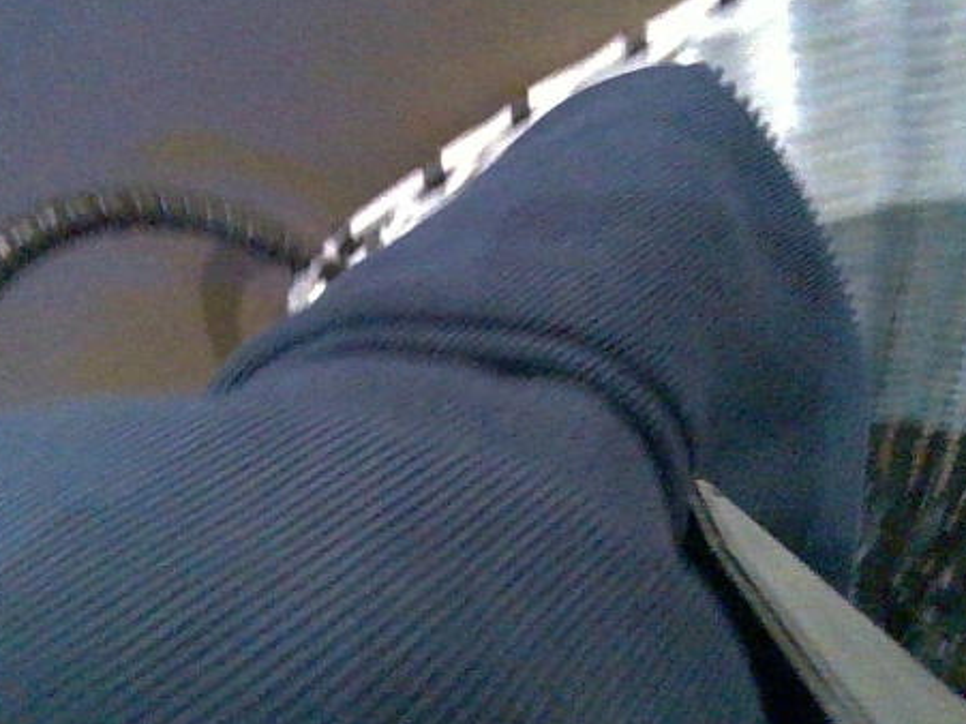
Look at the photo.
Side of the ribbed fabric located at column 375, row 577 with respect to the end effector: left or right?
left
